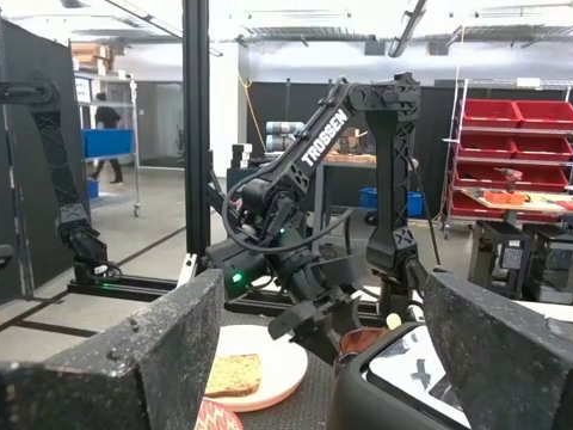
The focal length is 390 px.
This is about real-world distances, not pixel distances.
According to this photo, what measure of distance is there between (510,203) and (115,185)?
3818 millimetres

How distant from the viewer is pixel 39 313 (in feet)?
7.09

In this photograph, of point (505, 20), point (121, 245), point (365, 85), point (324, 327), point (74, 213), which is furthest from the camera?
point (505, 20)

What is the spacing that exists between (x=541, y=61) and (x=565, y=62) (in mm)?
224

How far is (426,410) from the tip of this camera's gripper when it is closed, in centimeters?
16.0

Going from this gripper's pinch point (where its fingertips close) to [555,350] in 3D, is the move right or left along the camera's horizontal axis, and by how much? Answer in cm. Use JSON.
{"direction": "right", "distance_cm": 3.3}

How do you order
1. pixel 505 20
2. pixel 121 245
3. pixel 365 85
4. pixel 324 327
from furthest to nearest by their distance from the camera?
pixel 505 20, pixel 121 245, pixel 365 85, pixel 324 327

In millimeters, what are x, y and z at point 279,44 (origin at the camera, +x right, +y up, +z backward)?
(-78, 1976, -4463)

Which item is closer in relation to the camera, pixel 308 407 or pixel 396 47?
pixel 308 407

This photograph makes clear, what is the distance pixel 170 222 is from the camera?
12.497 feet

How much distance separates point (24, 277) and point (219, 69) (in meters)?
2.95

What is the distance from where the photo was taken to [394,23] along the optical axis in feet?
13.24

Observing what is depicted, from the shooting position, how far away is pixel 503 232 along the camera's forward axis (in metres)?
2.48

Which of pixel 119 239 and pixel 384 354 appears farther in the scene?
pixel 119 239

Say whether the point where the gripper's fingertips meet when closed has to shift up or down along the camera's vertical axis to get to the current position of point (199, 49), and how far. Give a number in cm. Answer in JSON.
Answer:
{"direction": "up", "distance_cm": 27.6}

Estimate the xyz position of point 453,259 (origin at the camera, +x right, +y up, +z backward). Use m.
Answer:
(1.371, -0.369, -3.170)

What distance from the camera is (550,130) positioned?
340.9cm

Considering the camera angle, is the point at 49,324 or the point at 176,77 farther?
the point at 176,77

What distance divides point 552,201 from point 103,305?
3.03 metres

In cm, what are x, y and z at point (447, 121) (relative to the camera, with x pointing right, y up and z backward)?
(160.7, 93.9, -386.0)

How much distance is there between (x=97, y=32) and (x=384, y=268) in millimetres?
4576

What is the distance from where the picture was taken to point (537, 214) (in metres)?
2.66

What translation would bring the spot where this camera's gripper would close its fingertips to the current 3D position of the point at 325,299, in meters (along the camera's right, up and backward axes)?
(0.036, -0.079, -0.340)

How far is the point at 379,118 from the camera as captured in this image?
57.6cm

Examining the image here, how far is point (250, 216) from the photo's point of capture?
0.48m

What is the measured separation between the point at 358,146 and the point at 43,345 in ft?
7.65

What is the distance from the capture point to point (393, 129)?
22.01 inches
